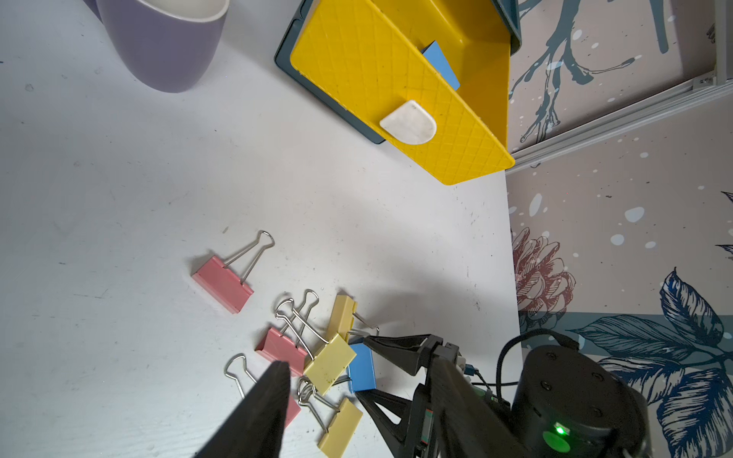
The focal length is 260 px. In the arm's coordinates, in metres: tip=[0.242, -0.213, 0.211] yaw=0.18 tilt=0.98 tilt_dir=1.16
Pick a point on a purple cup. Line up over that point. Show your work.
Purple cup: at (164, 34)
Where the gripper would land: (227, 330)
Gap right in the image ≈ -0.087 m
Gap up in the image ≈ 0.197 m
Image right, in the arm's axes = (cos(yaw), sin(yaw)) = (cos(0.18), sin(0.18)) = (0.984, 0.179)
Image up, in the arm's axes = (-sin(yaw), cos(yaw)) = (-0.179, 0.984)
Move = gap right × image right + gap up × image up = -0.087 × (0.984, 0.179) + 0.197 × (-0.179, 0.984) = (-0.121, 0.178) m
New position = tip + move = (0.242, -0.213) + (-0.121, 0.178) = (0.121, -0.035) m
Distance to move = √((-0.121)² + 0.178²) = 0.215 m
Lined up before moving (within 0.02 m)? 0.215 ≥ 0.02, so no
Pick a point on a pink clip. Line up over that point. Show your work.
Pink clip: at (215, 277)
Where the gripper would land: (227, 330)
Gap right in the image ≈ -0.019 m
Gap up in the image ≈ 0.045 m
Image right, in the arm's axes = (cos(yaw), sin(yaw)) = (cos(0.18), sin(0.18)) = (0.984, 0.179)
Image up, in the arm's axes = (-sin(yaw), cos(yaw)) = (-0.179, 0.984)
Move = gap right × image right + gap up × image up = -0.019 × (0.984, 0.179) + 0.045 × (-0.179, 0.984) = (-0.027, 0.041) m
New position = tip + move = (0.242, -0.213) + (-0.027, 0.041) = (0.215, -0.172) m
Distance to move = √((-0.027)² + 0.041²) = 0.049 m
Lined up before moving (within 0.02 m)? 0.049 ≥ 0.02, so no
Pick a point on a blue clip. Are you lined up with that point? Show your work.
Blue clip: at (360, 369)
Where the gripper would land: (227, 330)
Gap right in the image ≈ 0.143 m
Gap up in the image ≈ -0.046 m
Image right, in the arm's axes = (cos(yaw), sin(yaw)) = (cos(0.18), sin(0.18)) = (0.984, 0.179)
Image up, in the arm's axes = (-sin(yaw), cos(yaw)) = (-0.179, 0.984)
Move = gap right × image right + gap up × image up = 0.143 × (0.984, 0.179) + (-0.046) × (-0.179, 0.984) = (0.149, -0.020) m
New position = tip + move = (0.242, -0.213) + (0.149, -0.020) = (0.391, -0.233) m
Distance to move = √(0.149² + (-0.020)²) = 0.150 m
Lined up (within 0.02 m)? 0.150 ≥ 0.02, so no
